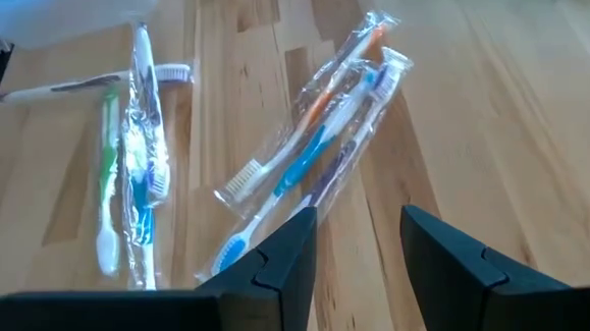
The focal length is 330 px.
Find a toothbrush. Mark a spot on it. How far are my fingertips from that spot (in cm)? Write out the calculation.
Where the fingertips would meet: at (365, 216), depth ≈ 10.9 cm
Toothbrush: at (236, 245), depth ≈ 21.9 cm
Forward = object depth - fingertip depth = 21.9 - 10.9 = 11.0 cm
Right of the fingertips ≈ -7.4 cm
Down from the fingertips ≈ 3.8 cm
Straight-line distance = √(forward² + right² + down²) = √(11.0² + (-7.4)² + 3.8²) = 13.8 cm
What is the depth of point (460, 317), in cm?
6.8
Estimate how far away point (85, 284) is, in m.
0.234
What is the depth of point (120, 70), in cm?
32.3
